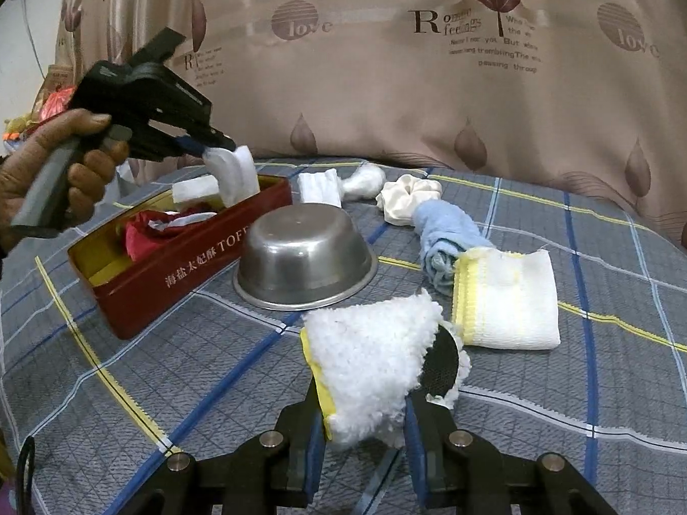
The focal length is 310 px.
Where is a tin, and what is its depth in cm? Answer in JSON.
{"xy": [175, 280], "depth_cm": 22.8}
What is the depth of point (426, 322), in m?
0.12
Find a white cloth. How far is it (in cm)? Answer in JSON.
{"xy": [322, 186], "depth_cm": 31.7}
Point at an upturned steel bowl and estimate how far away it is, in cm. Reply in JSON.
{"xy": [307, 259], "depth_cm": 22.2}
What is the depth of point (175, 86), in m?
0.17
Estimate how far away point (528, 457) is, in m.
0.12
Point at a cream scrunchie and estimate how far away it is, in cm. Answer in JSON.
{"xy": [403, 196], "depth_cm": 32.2}
